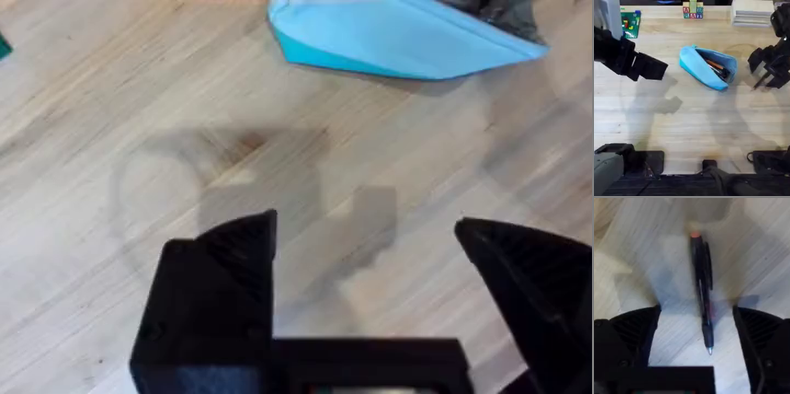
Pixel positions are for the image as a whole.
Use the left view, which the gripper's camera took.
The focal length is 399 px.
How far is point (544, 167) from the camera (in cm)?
41.6
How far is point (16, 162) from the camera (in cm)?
35.9
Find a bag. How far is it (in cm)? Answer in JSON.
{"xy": [401, 44], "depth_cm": 34.9}
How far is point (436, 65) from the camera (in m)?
0.372
